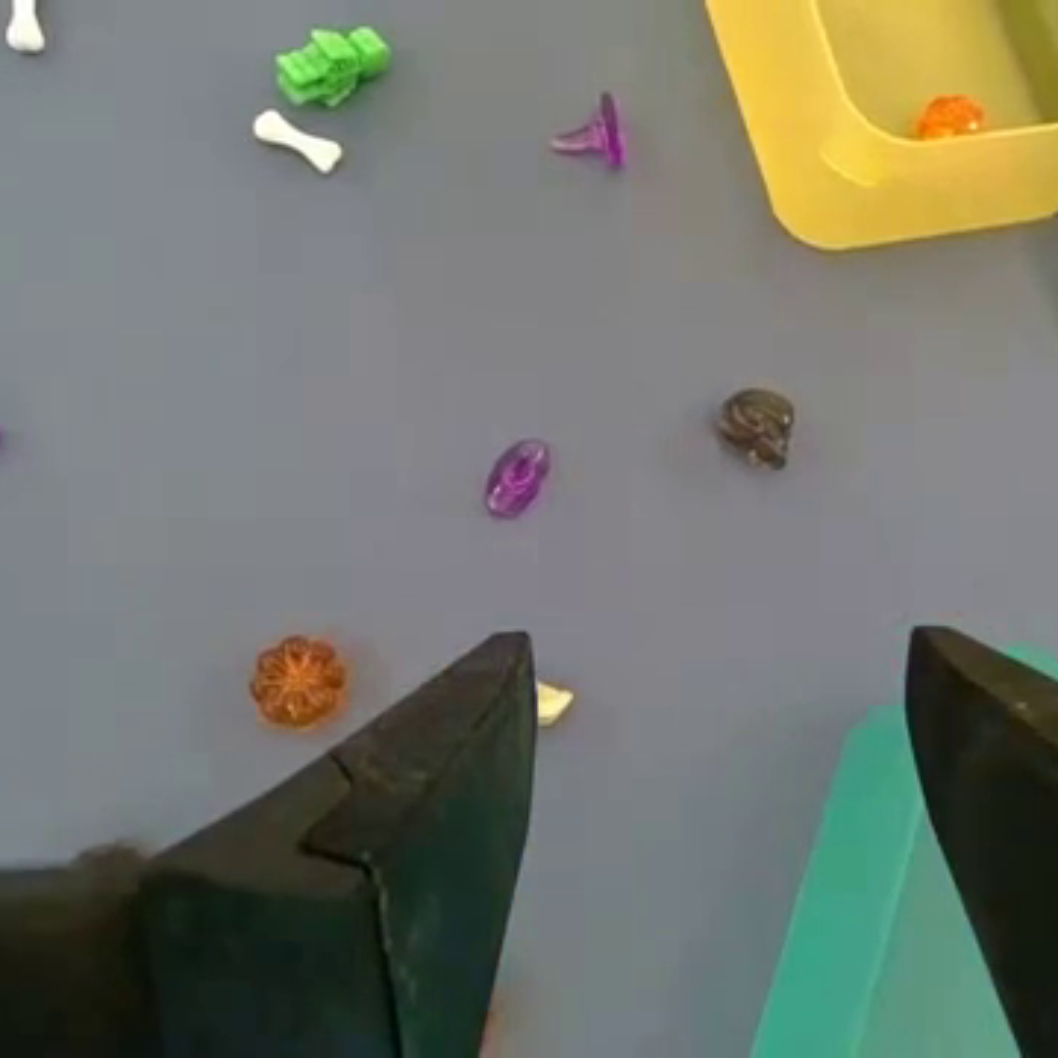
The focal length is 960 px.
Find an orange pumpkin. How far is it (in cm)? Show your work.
Location: (292, 683)
Opposite edges: (251, 681), (348, 681)
Size in the image = 348 - 251 = 97 px
Physical size: about 2.4 cm
Distance = focal length * physical size / size in the image = 960 * 2.4 / 97 = 23.8 cm
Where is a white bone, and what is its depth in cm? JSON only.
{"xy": [298, 145], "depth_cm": 28.0}
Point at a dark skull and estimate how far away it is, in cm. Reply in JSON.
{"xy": [756, 427], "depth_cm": 27.8}
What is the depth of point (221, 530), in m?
0.252
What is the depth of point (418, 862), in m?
0.066
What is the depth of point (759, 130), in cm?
30.5
